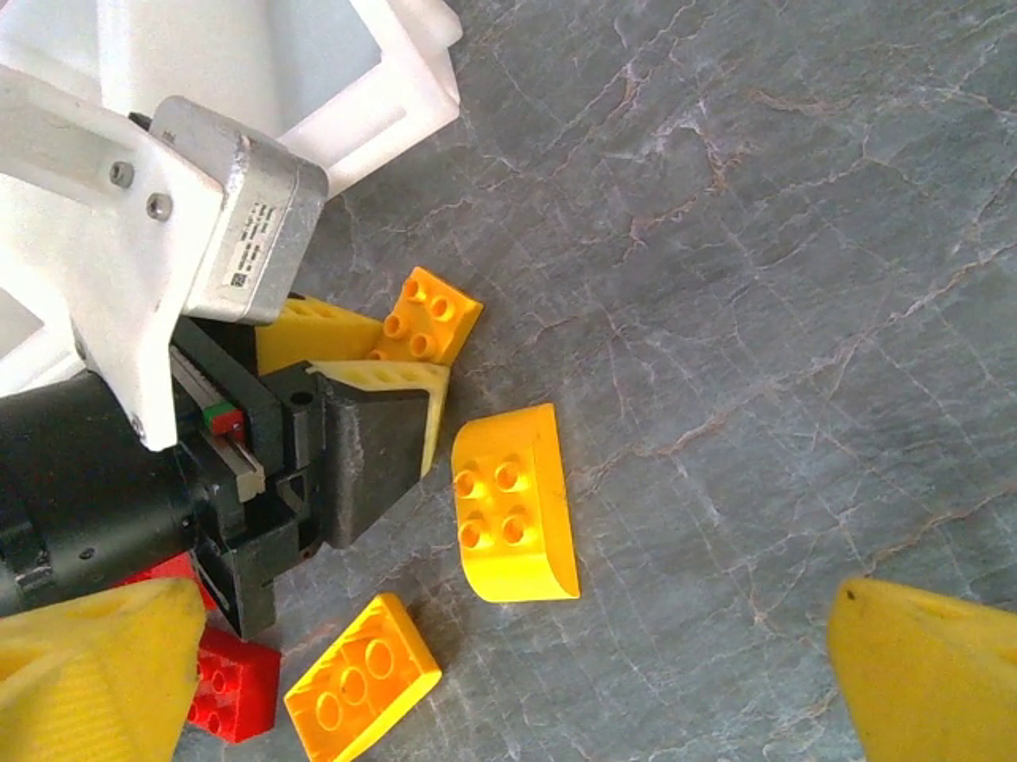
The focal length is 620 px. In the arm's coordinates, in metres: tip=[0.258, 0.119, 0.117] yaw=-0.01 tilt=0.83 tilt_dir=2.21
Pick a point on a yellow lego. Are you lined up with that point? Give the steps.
Yellow lego: pixel (517, 554)
Going straight down, the gripper lands at: (715, 550)
Offset right in the picture ~ -0.054 m
Offset up in the picture ~ -0.003 m
Picture right, in the arm's axes = (cos(yaw), sin(yaw)) = (cos(-0.01), sin(-0.01)) = (1.000, -0.010)
Picture up, in the arm's axes = (-sin(yaw), cos(yaw)) = (0.010, 1.000)
Move = offset right * picture right + offset up * picture up = -0.054 * (1.000, -0.010) + (-0.003) * (0.010, 1.000) = (-0.054, -0.002) m
Goal = tip + move = (0.258, 0.119) + (-0.054, -0.002) = (0.204, 0.117) m
Length of the move = sqrt((-0.054)**2 + (-0.002)**2) = 0.054 m
Lined up (within 0.02 m)? 0.054 >= 0.02, so no
